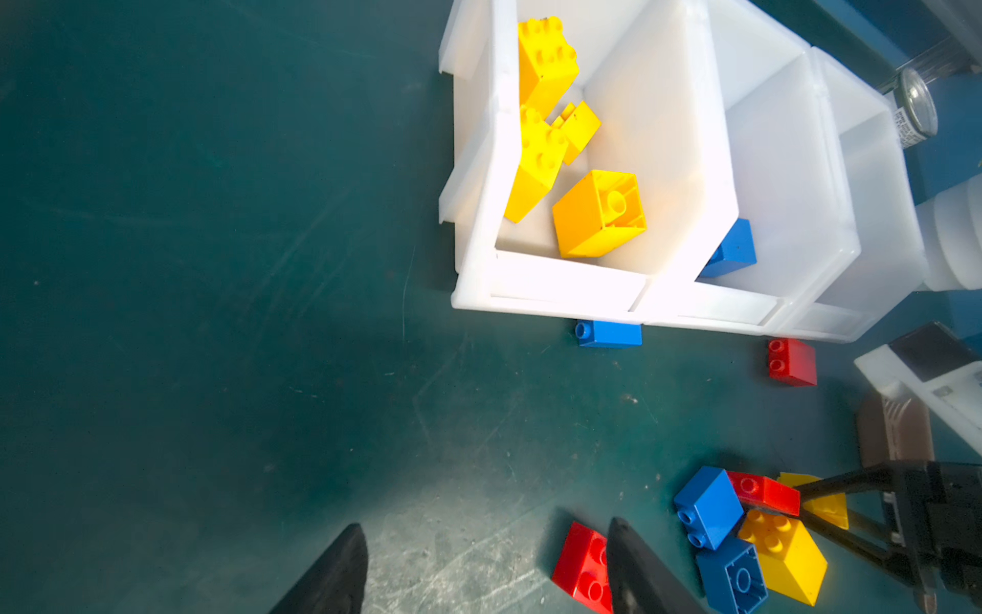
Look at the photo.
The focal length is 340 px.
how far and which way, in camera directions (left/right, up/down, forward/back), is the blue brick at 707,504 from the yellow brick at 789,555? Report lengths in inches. 2.1 inches to the left / 1.2 inches up / 0.0 inches back.
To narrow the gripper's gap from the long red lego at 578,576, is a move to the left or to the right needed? Right.
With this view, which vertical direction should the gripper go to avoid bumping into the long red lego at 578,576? Up.
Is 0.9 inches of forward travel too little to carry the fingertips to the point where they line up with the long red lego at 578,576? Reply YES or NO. YES.
